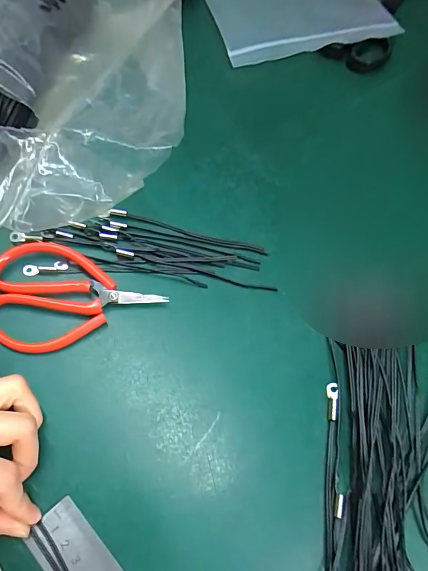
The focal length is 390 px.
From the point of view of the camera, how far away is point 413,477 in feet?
0.752

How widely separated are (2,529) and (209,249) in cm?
21.4

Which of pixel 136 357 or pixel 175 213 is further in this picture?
pixel 175 213

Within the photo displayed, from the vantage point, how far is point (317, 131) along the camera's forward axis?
369mm

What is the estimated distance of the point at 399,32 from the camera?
39.8 cm

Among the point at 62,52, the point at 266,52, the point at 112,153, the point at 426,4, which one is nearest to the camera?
the point at 112,153

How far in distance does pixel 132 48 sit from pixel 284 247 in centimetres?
21.8

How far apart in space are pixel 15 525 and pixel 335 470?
181 mm

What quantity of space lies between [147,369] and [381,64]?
34.1 centimetres

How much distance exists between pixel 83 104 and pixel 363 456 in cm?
30.2

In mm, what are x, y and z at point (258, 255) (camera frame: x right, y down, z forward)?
(29, -19, 290)

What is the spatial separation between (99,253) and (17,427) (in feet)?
0.432

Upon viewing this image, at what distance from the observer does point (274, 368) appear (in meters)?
0.253

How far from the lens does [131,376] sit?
238 mm

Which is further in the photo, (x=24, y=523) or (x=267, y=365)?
(x=267, y=365)

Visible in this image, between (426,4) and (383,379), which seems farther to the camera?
(426,4)

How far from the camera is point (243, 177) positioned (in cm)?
32.5

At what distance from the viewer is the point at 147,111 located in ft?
0.945

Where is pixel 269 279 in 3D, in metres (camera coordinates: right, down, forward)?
(0.036, -0.001, 0.281)

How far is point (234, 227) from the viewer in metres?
0.299

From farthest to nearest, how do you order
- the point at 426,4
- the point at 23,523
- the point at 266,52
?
the point at 426,4 → the point at 266,52 → the point at 23,523

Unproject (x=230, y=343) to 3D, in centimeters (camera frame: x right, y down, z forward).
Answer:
(0.9, 4.1, 25.7)

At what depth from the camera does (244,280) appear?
0.278 metres
